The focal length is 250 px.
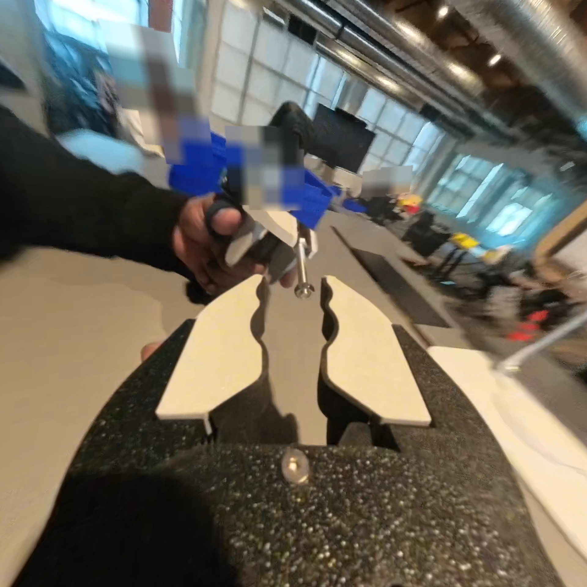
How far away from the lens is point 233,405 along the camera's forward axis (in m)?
0.066

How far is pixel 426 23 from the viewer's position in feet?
12.097

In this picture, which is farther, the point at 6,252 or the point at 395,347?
the point at 6,252

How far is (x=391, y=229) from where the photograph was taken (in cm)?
492.4

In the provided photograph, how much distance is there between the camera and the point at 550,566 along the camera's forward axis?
41 millimetres

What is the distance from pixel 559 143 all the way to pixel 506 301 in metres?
3.799

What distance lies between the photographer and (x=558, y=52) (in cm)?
221.1

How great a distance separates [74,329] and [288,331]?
0.184 meters

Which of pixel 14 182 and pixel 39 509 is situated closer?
pixel 39 509

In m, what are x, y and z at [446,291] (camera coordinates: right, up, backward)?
(2.682, 0.029, -4.308)

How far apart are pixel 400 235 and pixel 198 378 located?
5287 millimetres

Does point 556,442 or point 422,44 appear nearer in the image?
point 556,442

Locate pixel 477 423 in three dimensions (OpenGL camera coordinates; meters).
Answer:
(0.045, -0.032, -0.060)

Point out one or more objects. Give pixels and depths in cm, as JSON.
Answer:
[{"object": "bolt", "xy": [302, 268], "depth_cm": 14.4}, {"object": "nut", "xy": [304, 290], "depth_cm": 13.4}]

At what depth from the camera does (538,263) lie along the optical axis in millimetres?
338

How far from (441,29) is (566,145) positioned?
10.818 feet

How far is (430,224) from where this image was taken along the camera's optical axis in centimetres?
396.8

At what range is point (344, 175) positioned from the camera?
194.89 inches
